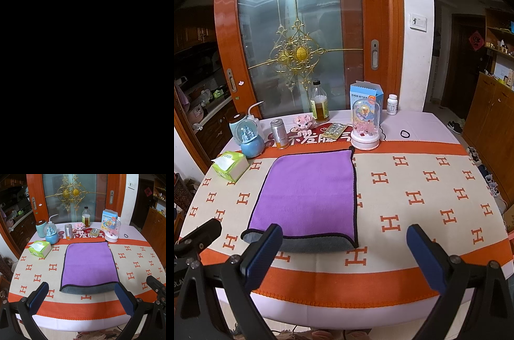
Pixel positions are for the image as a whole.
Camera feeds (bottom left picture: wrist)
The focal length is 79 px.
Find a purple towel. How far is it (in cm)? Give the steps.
Location: (88, 263)
Opposite edges: (62, 269), (116, 267)
Apparent span = √((116 − 62)² + (269 − 267)²) = 54 px
Physical span ≈ 29.6 cm
Depth = focal length × physical span ÷ apparent span = 79 × 29.6 ÷ 54 = 43.3 cm
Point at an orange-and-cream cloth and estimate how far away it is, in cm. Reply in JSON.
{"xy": [138, 263], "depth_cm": 42.6}
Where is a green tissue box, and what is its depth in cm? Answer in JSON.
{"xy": [40, 249], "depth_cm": 42.5}
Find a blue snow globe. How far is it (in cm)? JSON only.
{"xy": [51, 233], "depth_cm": 49.3}
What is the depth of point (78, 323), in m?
0.249
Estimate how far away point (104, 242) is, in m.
0.527
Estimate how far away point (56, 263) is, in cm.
43.8
